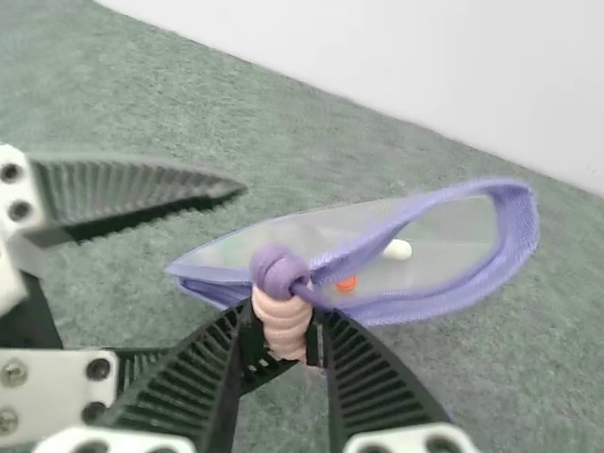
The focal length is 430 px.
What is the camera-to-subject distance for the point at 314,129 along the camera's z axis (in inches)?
17.31

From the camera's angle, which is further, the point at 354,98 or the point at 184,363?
the point at 354,98

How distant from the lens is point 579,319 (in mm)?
375

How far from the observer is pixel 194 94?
0.43 meters

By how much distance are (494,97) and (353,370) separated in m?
0.42

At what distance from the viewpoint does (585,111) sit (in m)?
0.42

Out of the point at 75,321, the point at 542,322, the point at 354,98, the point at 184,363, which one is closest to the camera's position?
the point at 184,363

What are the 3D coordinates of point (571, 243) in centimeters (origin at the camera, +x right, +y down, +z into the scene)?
(27.2, 2.1, 42.6)

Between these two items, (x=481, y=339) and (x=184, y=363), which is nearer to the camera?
(x=184, y=363)

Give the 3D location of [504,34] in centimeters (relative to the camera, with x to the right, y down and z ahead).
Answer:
(19.0, -17.2, 39.3)

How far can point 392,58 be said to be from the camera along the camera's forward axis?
44.3 centimetres

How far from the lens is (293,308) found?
0.405ft

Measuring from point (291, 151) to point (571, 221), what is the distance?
0.983ft

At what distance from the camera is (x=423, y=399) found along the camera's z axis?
0.09 meters

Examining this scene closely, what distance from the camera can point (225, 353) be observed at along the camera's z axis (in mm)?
109

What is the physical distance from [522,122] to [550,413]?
0.28 meters

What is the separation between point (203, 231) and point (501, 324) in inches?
10.03

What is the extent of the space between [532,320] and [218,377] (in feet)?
1.13

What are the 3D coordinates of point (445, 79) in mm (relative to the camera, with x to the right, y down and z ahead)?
(153, -147, 441)

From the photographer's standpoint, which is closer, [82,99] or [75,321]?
[75,321]

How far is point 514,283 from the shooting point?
382 mm

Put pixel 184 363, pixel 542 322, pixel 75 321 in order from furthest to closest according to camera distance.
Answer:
pixel 542 322
pixel 75 321
pixel 184 363

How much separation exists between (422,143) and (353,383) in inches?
15.95
